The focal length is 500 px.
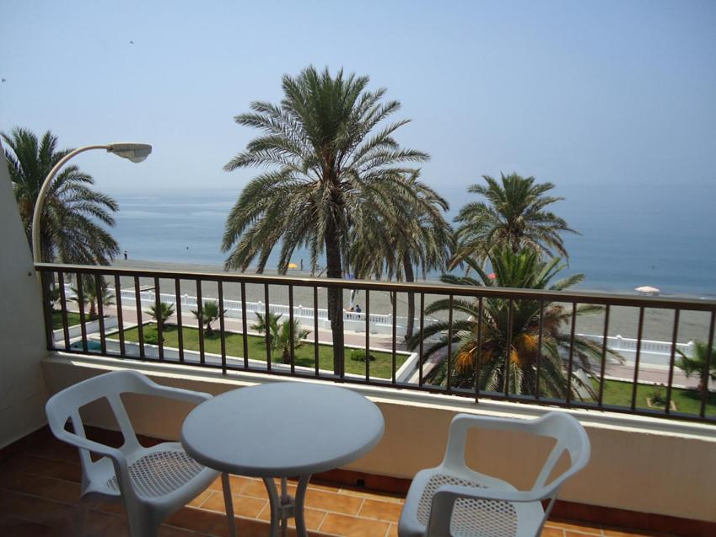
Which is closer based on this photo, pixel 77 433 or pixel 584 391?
pixel 77 433

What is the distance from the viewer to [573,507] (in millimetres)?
2349

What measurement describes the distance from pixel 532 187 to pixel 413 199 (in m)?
7.46

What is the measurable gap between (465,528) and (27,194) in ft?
53.8

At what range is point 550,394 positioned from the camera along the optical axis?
968 cm

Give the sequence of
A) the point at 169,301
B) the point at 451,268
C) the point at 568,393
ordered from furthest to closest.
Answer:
1. the point at 169,301
2. the point at 451,268
3. the point at 568,393

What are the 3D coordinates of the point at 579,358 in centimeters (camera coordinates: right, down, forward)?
(458, 186, 1031)

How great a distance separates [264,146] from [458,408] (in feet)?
31.5

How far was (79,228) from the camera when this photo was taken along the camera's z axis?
1453 cm

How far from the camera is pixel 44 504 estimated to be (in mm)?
2503

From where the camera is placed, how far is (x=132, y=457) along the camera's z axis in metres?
2.07

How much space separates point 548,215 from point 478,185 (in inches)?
102

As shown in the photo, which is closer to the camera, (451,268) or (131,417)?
(131,417)

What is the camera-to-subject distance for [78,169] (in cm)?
1569

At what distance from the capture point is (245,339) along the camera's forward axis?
9.38ft

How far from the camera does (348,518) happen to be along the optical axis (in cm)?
237

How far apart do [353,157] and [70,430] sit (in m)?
8.75

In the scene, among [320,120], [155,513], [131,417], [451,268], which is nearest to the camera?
[155,513]

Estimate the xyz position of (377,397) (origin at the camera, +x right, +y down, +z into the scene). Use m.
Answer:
(0.10, 0.67, 2.59)

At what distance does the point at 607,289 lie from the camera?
4367 cm

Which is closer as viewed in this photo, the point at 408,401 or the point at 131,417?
the point at 408,401

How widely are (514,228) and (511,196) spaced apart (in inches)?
42.0

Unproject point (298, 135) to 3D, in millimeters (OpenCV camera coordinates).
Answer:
(-1310, -2964, 11084)
